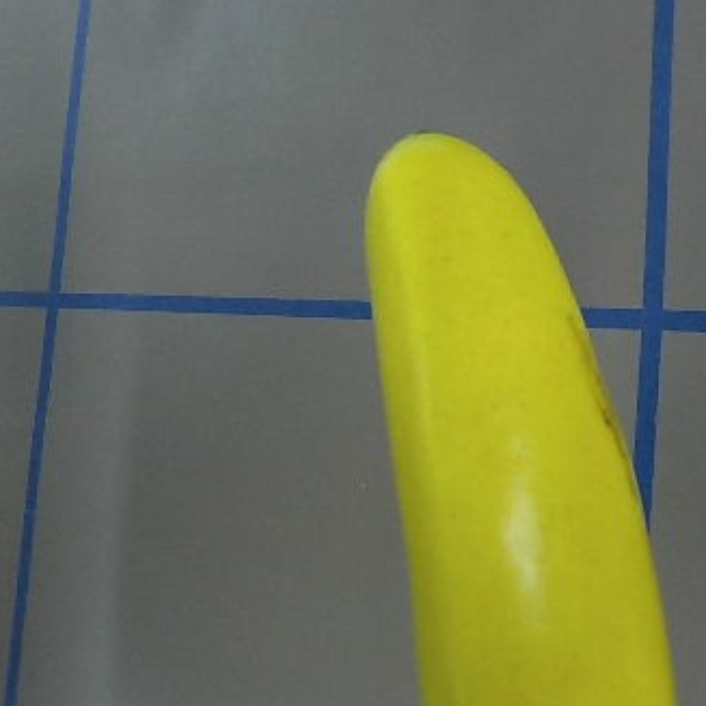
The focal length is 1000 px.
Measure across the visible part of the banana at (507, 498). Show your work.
Actual size ≈ 3.8 cm
Endpoints: (402, 512), (634, 482)
Size in pixels = √((634 − 402)² + (512 − 482)²) = 234 px
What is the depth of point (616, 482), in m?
0.160
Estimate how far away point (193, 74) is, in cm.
61.7
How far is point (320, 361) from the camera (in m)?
0.555
